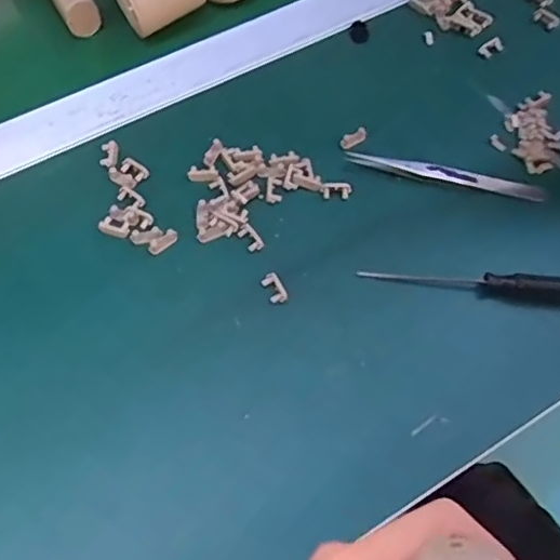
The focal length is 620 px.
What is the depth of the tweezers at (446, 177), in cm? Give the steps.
Edges: (345, 156), (546, 194)
Actual size parallel to the image plane ~ 13.7 cm
Size in pixels = sqrt((546 - 345)**2 + (194 - 156)**2) = 205 px
Depth = focal length * actual size / size in pixels = 620 * 13.7 / 205 = 41.4 cm
